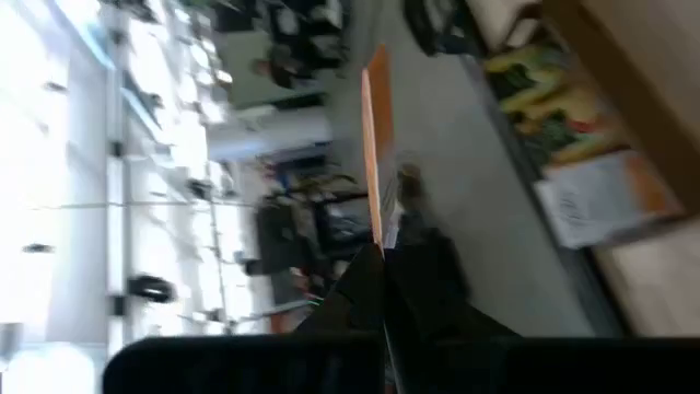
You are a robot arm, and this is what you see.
Which is closest to the camera between pixel (540, 42) and pixel (318, 198)?
Pixel (540, 42)

What is the direct line distance between pixel (540, 42) and pixel (176, 44)? Round it.
17 feet

Pixel (176, 44) is how far from the camera? Round it.
15 feet

Pixel (181, 115) — depth? Round it.
15 feet

